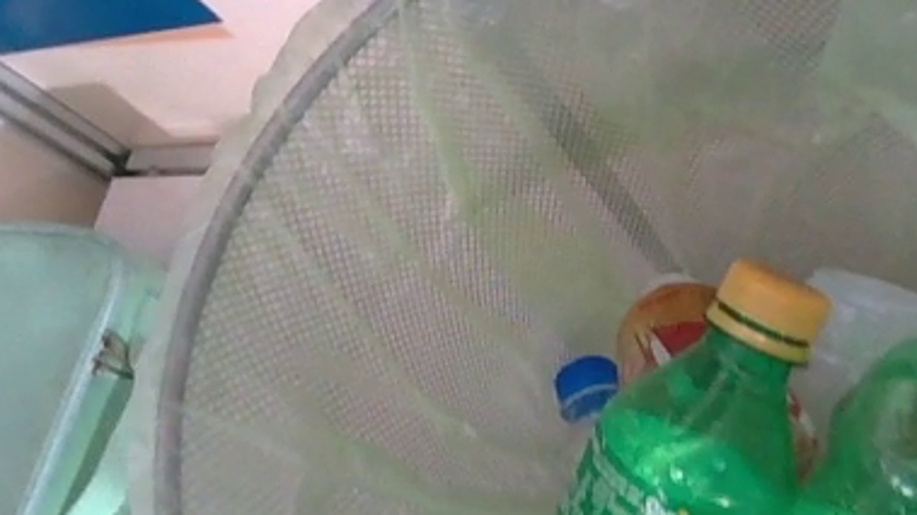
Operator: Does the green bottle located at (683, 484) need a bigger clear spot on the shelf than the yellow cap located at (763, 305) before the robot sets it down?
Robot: yes
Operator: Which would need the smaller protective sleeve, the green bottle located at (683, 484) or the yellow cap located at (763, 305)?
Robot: the yellow cap
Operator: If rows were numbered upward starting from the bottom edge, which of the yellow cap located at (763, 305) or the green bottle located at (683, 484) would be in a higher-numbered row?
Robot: the yellow cap
